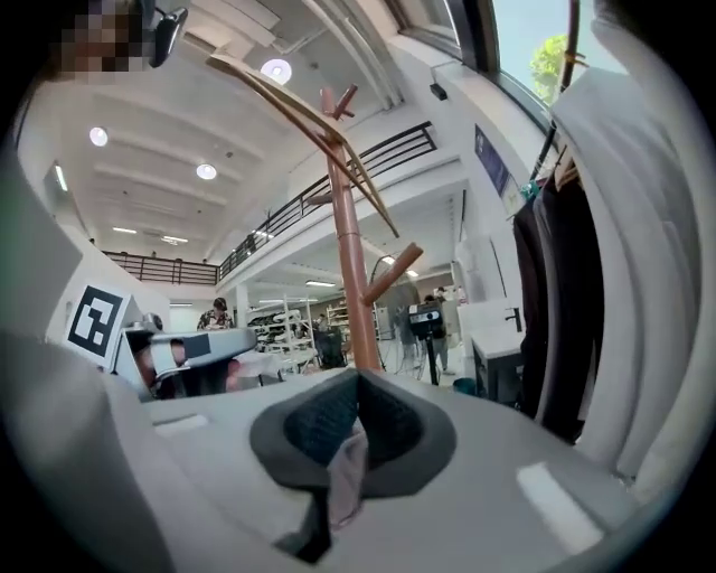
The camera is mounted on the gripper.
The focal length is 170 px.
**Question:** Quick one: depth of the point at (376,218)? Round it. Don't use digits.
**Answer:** Two hundred eighteen centimetres

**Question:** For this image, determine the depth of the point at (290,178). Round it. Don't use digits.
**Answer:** Three hundred forty-nine centimetres

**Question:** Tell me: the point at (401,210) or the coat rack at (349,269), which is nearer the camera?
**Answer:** The coat rack at (349,269)

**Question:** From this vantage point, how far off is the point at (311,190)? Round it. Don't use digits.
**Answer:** Two hundred ninety-three centimetres

